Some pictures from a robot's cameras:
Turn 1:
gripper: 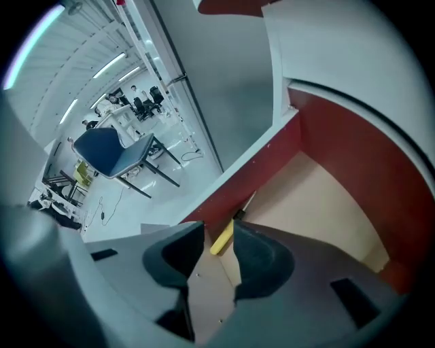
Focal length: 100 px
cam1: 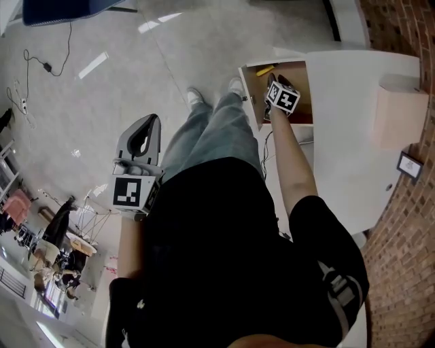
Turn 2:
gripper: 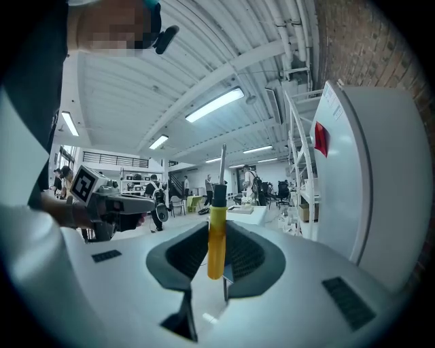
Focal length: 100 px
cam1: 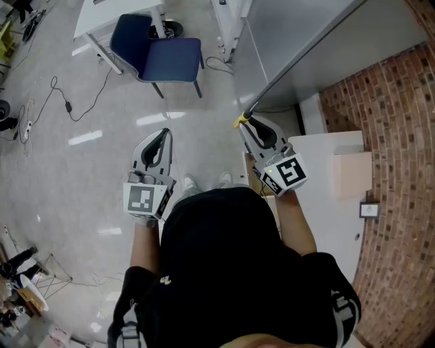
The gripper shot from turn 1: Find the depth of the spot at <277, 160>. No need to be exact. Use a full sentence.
From the lens, the spot at <277, 160> is about 15 centimetres away.

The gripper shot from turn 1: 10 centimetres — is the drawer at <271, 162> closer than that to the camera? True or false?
False.

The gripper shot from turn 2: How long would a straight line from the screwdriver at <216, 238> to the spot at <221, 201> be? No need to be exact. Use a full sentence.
In the real scene, the screwdriver at <216, 238> and the spot at <221, 201> are separated by 4 centimetres, point to point.

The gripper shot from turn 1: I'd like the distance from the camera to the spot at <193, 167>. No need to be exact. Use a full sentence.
The camera is separated from the spot at <193, 167> by 98 centimetres.

